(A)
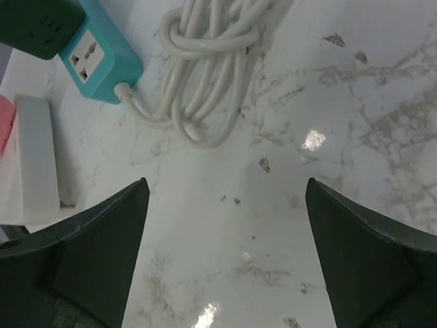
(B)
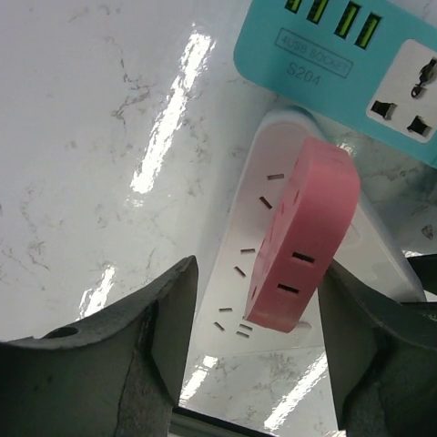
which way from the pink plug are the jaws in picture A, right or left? right
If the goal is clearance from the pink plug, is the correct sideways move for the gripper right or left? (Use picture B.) left
